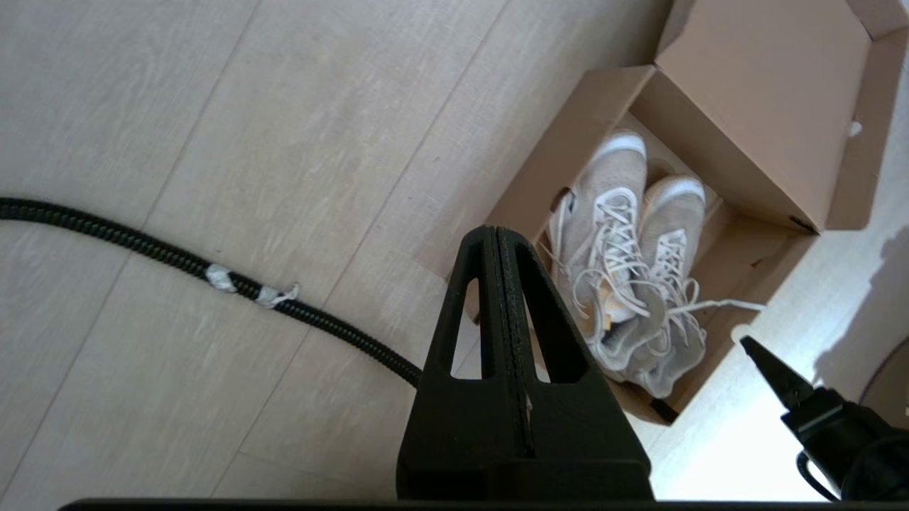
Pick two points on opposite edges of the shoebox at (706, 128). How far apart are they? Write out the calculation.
True size ~ 38.5 cm
Opposite edges: (568, 98), (879, 167)
Size in pixels = sqrt((879 - 568)**2 + (167 - 98)**2) = 319 px
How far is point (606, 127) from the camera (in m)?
0.448
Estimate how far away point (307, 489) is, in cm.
62.8
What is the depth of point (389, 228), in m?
0.551
